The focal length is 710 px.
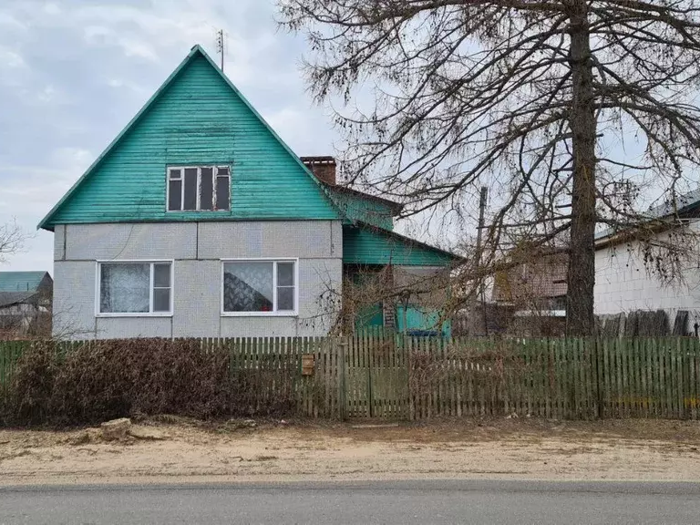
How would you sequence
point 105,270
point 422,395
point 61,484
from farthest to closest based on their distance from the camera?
point 105,270
point 422,395
point 61,484

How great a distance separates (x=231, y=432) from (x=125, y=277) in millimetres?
6824

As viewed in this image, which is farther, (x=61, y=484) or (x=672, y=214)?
(x=672, y=214)

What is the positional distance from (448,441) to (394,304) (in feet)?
13.3

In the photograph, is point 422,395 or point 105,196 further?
point 105,196

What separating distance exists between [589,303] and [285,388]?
572cm

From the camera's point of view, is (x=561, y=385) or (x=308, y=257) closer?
(x=561, y=385)

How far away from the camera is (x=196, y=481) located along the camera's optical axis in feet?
25.9

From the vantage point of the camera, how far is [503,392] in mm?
11739

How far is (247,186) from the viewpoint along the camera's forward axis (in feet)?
54.0

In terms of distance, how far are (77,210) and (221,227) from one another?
3.42 m

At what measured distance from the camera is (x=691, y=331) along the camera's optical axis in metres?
18.3

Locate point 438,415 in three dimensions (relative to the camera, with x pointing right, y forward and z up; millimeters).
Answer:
(1448, 11695, -2497)

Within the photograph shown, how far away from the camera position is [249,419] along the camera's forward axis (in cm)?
1129

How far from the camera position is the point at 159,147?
652 inches

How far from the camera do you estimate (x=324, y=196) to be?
15.2 metres

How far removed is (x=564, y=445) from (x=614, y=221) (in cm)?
429

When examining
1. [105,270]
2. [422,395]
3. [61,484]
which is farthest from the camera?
[105,270]

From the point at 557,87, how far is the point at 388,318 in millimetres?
7366

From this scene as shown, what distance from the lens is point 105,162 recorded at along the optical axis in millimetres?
16463

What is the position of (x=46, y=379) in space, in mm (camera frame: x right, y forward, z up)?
(-4852, 11062, -1871)

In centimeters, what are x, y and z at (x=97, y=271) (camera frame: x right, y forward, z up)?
(-586, 1612, -20)

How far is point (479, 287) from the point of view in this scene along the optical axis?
12.5 meters
